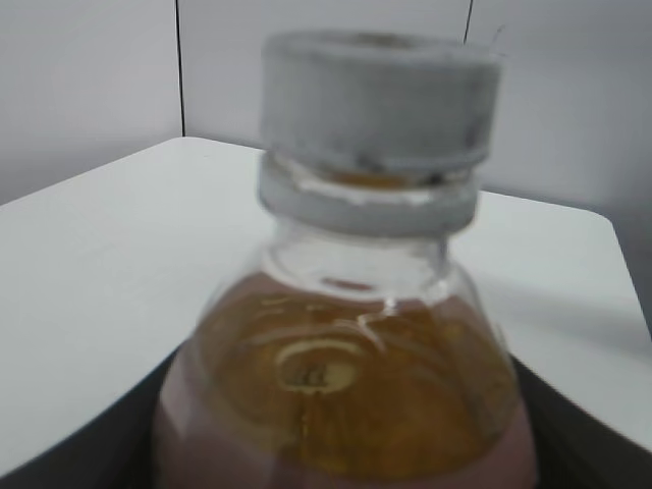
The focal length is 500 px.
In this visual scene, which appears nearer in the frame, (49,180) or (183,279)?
(183,279)

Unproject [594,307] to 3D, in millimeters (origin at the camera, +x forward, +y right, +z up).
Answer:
(417, 221, -65)

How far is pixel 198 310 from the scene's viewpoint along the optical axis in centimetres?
37.2

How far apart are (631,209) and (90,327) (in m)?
0.588

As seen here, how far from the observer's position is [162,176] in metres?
0.604

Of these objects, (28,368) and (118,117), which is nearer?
(28,368)

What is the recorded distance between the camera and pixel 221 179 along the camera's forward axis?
610 millimetres

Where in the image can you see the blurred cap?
[378, 102]

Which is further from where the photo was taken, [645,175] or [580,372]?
[645,175]

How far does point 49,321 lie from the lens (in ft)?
1.141

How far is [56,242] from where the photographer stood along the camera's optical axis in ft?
1.458

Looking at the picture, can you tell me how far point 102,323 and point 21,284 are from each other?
0.283ft

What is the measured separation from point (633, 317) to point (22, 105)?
62.1 centimetres

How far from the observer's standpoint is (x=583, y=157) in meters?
0.597

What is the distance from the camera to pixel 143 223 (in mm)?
490

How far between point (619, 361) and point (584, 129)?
0.321 metres

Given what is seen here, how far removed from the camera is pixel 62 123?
591 millimetres

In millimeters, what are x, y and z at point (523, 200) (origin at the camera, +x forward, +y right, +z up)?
(623, 244, 34)
